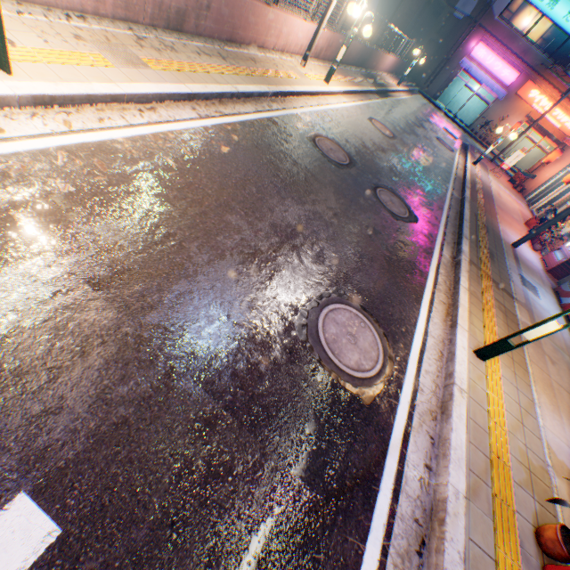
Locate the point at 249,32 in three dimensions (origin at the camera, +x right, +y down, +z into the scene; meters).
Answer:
(-0.98, -7.04, 7.95)

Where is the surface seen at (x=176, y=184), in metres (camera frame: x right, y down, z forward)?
(-1.46, -1.36, 3.86)

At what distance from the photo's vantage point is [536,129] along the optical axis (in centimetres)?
2562

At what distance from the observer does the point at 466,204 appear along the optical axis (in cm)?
1021

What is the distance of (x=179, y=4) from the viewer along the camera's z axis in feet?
19.3

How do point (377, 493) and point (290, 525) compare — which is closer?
point (290, 525)

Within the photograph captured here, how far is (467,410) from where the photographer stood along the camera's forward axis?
374 cm

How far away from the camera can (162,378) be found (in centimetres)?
241

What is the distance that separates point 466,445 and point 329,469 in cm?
188

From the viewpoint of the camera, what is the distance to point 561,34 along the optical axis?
75.9 feet

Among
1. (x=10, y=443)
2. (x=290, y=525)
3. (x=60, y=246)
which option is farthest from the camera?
(x=60, y=246)

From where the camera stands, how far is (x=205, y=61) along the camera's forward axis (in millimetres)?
6203

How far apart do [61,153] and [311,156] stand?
15.8ft

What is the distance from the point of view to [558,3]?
21984 mm

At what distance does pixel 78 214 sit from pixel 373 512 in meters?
4.06

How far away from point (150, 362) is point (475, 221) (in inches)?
418

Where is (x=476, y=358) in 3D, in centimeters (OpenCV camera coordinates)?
(309, 118, 459)

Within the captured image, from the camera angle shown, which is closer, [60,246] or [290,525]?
[290,525]

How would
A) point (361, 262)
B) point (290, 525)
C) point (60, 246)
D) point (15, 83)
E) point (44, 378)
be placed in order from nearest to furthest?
point (44, 378) → point (290, 525) → point (60, 246) → point (15, 83) → point (361, 262)

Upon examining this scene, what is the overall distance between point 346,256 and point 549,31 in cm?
3430

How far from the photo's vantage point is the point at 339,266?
4.59m

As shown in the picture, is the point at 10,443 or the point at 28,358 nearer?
the point at 10,443

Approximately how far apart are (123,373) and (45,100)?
3.47 metres
